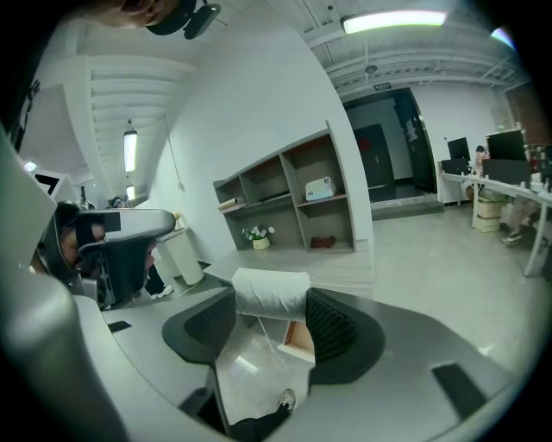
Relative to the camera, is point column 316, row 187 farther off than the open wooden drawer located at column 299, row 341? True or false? True
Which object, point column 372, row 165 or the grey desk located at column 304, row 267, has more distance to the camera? Point column 372, row 165
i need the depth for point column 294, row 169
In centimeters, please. 67.9 centimeters
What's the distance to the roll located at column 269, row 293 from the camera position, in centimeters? 9.4 centimeters
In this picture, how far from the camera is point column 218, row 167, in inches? 39.3 inches
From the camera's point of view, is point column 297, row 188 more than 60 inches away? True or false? False
